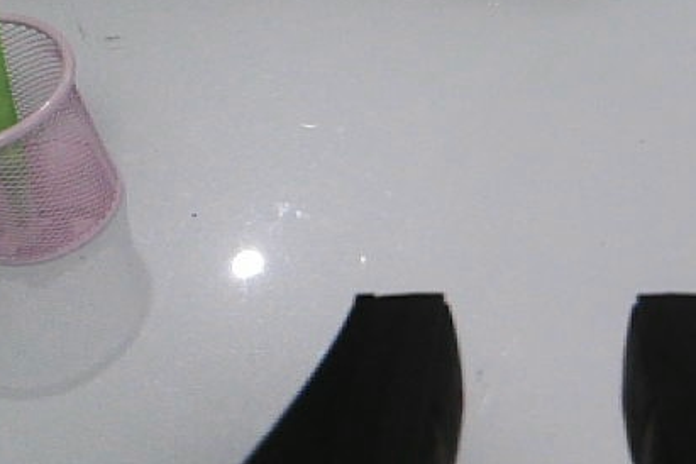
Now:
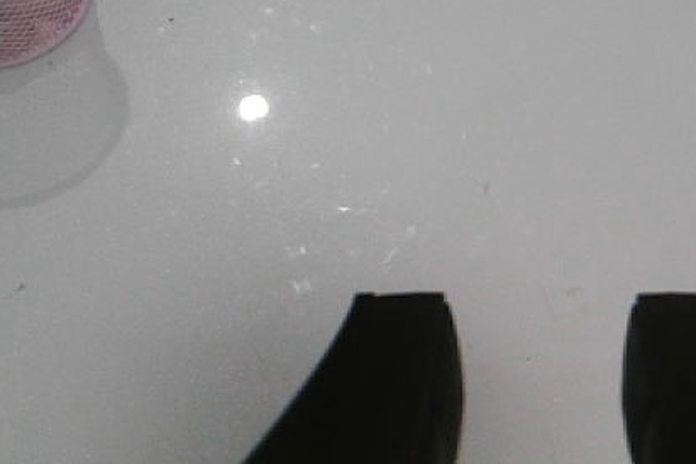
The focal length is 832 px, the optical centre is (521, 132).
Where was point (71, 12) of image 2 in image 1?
[104, 209]
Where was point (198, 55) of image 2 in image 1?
[217, 247]
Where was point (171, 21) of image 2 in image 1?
[194, 216]
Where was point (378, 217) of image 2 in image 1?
hidden
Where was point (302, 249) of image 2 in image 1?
hidden
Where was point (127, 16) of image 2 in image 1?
[154, 212]
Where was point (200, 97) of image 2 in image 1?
[217, 288]
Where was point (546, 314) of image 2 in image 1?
out of view
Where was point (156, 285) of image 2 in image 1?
out of view
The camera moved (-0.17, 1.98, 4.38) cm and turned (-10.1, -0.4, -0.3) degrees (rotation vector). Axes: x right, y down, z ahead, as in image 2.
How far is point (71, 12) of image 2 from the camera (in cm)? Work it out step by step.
Same point in image 1: (104, 209)
Lens distortion: small
With the camera's turn undone = (104, 209) rotated by (10.1, 0.4, 0.3) degrees = (111, 60)
Parallax in y = 60 - 12 = 48 px
Pixels from centre = 60 - 132 = -72 px
Depth = (focal length * move down - pixels from centre * move ahead) / parallax = (832 * 1.98 - (-72) * 4.38) / 48 = (1647.36 - (-315.36)) / 48 = 1962.72 / 48 = 40.9 cm
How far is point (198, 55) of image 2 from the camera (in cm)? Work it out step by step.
Same point in image 1: (217, 247)
Lens distortion: small
With the camera's turn undone = (217, 247) rotated by (10.1, 0.4, 0.3) degrees = (226, 98)
Parallax in y = 98 - 55 = 43 px
Pixels from centre = 98 - 132 = -34 px
Depth = (focal length * move down - pixels from centre * move ahead) / parallax = (832 * 1.98 - (-34) * 4.38) / 43 = (1647.36 - (-148.92)) / 43 = 1796.28 / 43 = 41.8 cm
